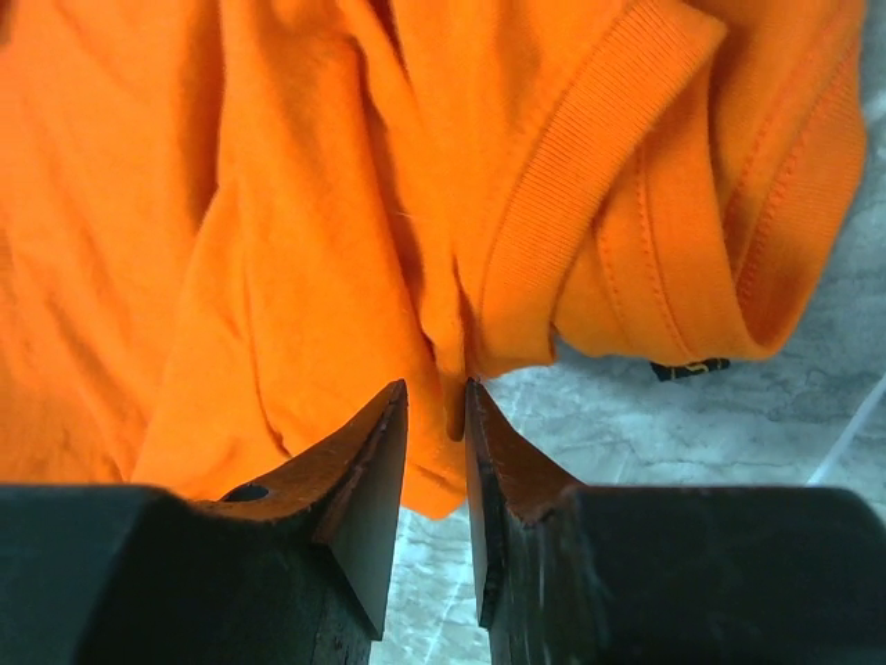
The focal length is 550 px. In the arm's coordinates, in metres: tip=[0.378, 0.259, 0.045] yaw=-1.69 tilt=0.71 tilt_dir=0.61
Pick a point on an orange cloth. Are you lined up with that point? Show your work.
Orange cloth: pixel (278, 207)
Going straight down, the gripper lands at: (451, 385)
Gap right in the picture ≈ -0.040 m
Gap up in the picture ≈ 0.050 m
Picture right, in the arm's axes = (cos(yaw), sin(yaw)) = (cos(-1.69), sin(-1.69)) = (-0.119, -0.993)
Picture up, in the arm's axes = (-sin(yaw), cos(yaw)) = (0.993, -0.119)
Move = gap right × picture right + gap up × picture up = -0.040 × (-0.119, -0.993) + 0.050 × (0.993, -0.119) = (0.054, 0.034) m
New position = tip + move = (0.378, 0.259) + (0.054, 0.034) = (0.432, 0.293) m
Length of the move = √(0.054² + 0.034²) = 0.064 m
Lined up (within 0.02 m)? 0.064 ≥ 0.02, so no
